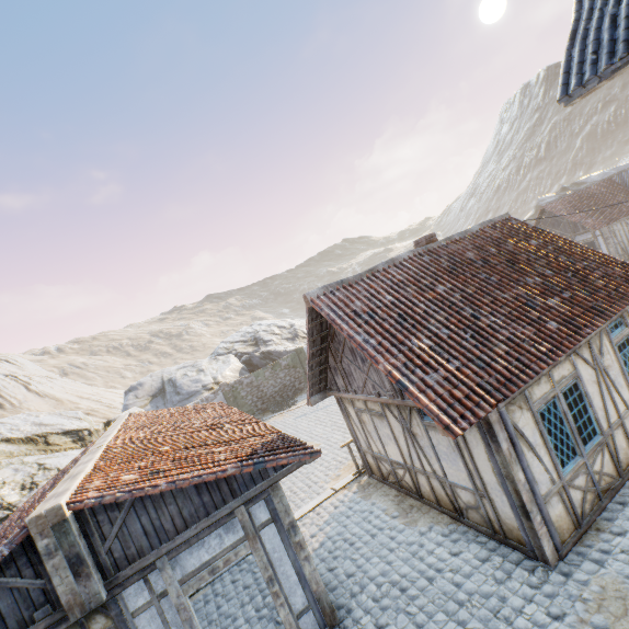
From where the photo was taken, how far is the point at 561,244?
1001cm

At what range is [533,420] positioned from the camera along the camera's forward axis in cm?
637

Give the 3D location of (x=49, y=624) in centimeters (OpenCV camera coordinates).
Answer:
(-377, 441, 496)

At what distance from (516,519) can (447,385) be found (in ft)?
9.02

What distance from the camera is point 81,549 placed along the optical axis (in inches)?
199

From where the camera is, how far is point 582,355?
7.18m

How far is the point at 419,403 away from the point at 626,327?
5791 millimetres

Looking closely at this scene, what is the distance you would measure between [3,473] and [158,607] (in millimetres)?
14981

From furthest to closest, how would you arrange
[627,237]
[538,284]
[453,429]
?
[627,237], [538,284], [453,429]

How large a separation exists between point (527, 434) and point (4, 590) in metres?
8.41

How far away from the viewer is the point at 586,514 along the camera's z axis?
654 cm

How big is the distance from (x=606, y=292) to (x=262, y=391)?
71.5 feet

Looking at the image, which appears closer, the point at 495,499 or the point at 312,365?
the point at 495,499

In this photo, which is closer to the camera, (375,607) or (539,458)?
(539,458)

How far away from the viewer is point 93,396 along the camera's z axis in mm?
47066

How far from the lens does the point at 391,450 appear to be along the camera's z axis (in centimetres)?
942

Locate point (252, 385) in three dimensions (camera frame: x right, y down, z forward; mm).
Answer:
(-4592, 5237, 25959)

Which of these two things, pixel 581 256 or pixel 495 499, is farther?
pixel 581 256

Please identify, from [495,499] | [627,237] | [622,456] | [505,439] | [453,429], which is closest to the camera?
[453,429]

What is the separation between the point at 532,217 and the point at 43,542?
56.1 meters

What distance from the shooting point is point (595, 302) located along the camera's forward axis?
798 cm

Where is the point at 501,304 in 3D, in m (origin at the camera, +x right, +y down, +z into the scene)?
(4.24, -0.24, 8.00)

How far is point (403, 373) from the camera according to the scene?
6.43 m
